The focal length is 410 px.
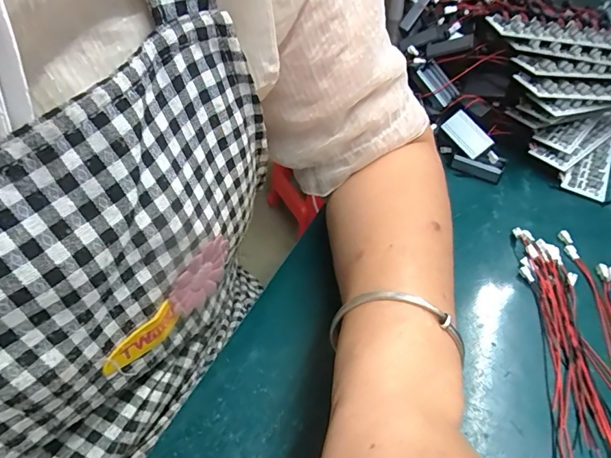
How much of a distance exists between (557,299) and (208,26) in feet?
0.91

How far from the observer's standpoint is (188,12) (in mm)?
162

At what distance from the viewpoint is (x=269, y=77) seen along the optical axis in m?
0.20

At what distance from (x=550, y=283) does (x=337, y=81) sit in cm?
21.2

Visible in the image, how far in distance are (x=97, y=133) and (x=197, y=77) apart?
0.165ft

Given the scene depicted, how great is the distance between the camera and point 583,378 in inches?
9.29

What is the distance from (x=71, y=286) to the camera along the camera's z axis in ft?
0.46

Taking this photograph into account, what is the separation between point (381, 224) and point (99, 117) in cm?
14.4

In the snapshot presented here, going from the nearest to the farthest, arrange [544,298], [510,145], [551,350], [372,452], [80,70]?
[372,452], [80,70], [551,350], [544,298], [510,145]

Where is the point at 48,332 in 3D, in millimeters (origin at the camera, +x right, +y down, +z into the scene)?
(-84, 34, 141)

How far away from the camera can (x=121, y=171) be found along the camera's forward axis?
14.4 centimetres

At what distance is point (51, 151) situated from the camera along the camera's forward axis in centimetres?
13.2

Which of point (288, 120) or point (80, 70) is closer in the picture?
point (80, 70)

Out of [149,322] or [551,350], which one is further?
[551,350]

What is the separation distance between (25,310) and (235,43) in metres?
0.13

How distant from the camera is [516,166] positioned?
0.41 meters

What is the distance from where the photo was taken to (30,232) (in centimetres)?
13.2

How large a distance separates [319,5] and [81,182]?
0.458 ft

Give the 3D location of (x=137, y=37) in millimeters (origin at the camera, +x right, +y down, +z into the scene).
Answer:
(-60, -69, 157)

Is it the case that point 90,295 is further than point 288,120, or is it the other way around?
point 288,120

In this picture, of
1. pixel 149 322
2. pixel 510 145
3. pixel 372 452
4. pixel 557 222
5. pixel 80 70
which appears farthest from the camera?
pixel 510 145

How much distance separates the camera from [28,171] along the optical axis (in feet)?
0.43

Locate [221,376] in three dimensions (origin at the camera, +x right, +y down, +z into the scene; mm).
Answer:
(-48, 85, 238)
